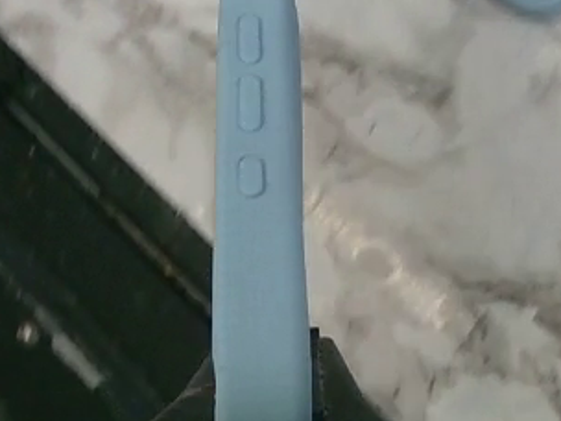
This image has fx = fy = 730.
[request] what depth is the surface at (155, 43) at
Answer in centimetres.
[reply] 34.8 cm
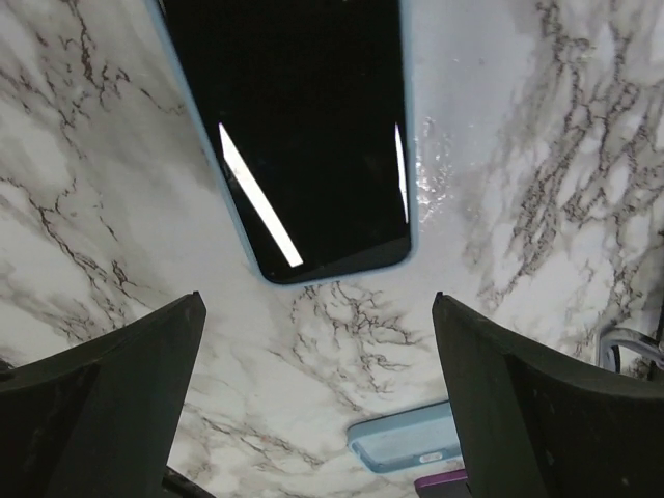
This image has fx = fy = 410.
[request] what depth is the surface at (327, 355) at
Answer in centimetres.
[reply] 24.9 cm
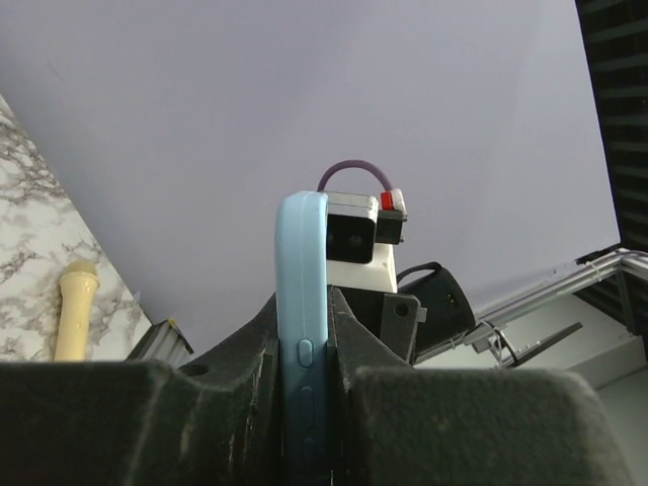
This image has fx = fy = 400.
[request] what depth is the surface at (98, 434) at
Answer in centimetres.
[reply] 3.1 cm
